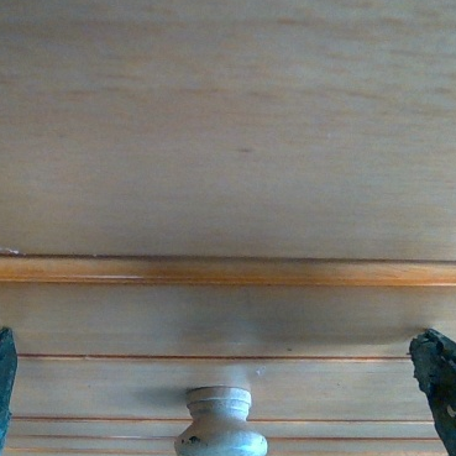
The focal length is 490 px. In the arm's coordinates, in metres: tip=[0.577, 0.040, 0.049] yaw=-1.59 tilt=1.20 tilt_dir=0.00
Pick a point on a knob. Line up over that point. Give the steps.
Knob: at (220, 436)
Spot straight below the gripper: (206, 339)
Gap right in the image ≈ 0.005 m
Gap up in the image ≈ -0.008 m
Image right, in the arm's axes = (cos(yaw), sin(yaw)) = (cos(-1.59), sin(-1.59)) = (-0.019, -1.000)
Image up, in the arm's axes = (-sin(yaw), cos(yaw)) = (1.000, -0.019)
Move = gap right × image right + gap up × image up = 0.005 × (-0.019, -1.000) + (-0.008) × (1.000, -0.019) = (-0.008, -0.005) m
Target = tip + move = (0.577, 0.040) + (-0.008, -0.005) = (0.569, 0.035) m
Length of the move = √((-0.008)² + (-0.005)²) = 0.009 m
Lined up to begin with (within 0.02 m)? 0.009 < 0.02, so yes
